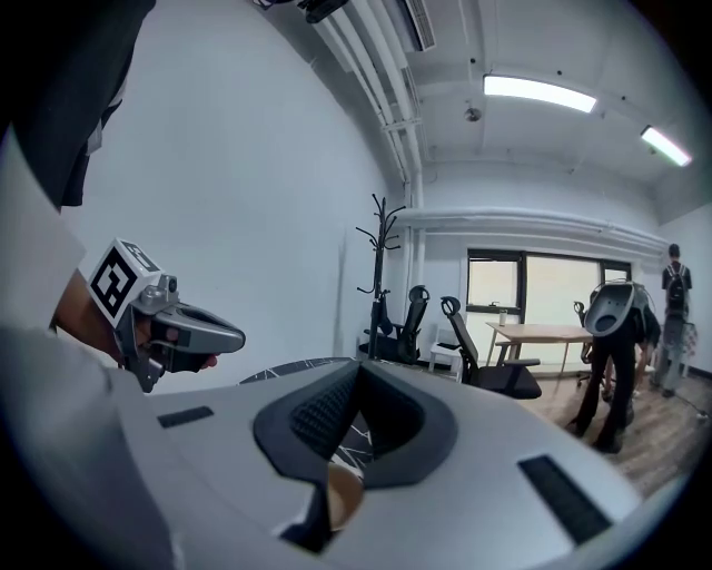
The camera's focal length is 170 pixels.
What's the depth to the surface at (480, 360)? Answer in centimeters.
208.2 centimeters
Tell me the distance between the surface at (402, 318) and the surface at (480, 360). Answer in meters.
1.422 meters
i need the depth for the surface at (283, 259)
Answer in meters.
0.839 meters
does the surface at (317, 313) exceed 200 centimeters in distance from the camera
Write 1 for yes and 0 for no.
0
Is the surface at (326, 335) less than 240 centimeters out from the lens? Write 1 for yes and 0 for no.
1
